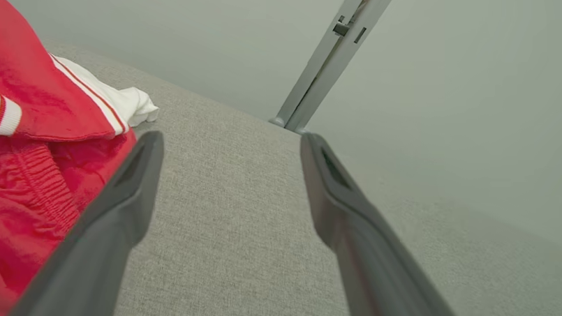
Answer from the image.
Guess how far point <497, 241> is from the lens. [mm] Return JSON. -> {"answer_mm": 549}
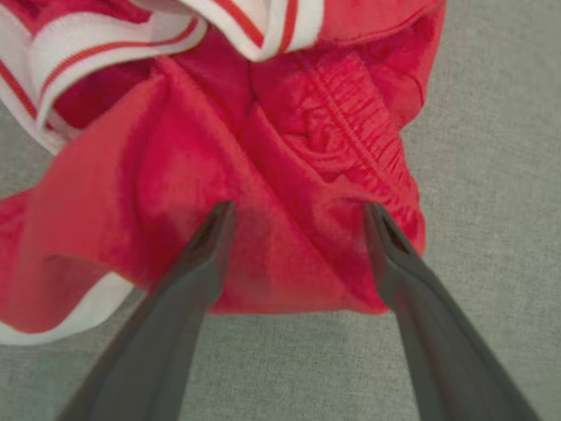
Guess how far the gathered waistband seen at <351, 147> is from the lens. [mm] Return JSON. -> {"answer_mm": 102}
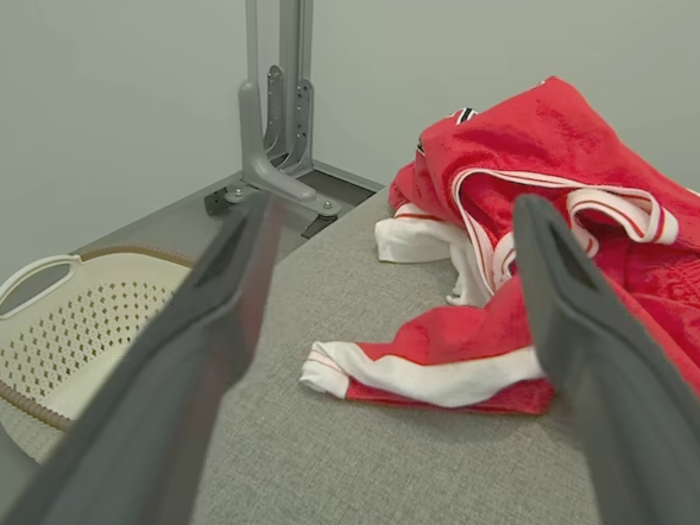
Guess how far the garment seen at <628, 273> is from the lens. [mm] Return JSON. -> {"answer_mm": 301}
